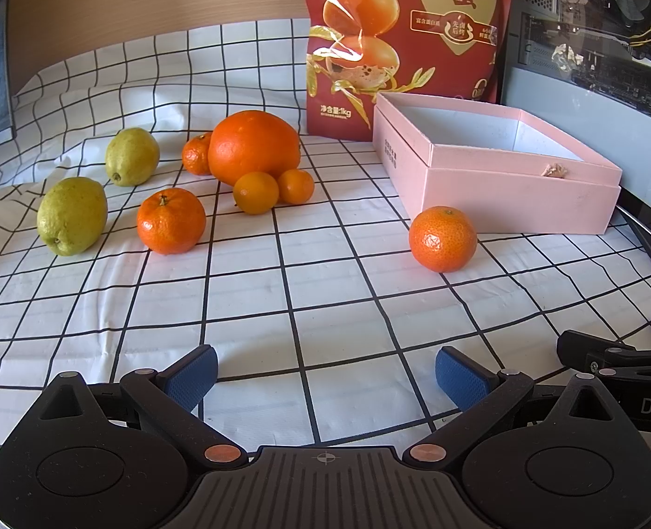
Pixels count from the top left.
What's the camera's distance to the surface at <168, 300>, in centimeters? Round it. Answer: Estimated at 19 centimeters.
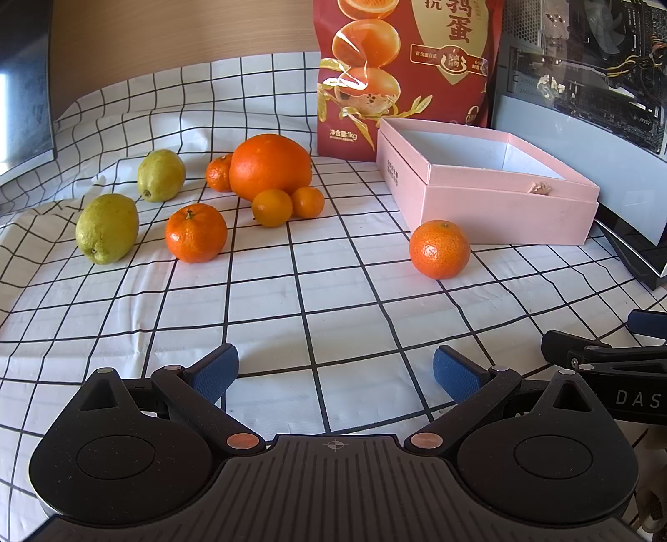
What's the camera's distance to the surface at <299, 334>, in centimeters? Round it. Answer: Estimated at 17 centimeters.
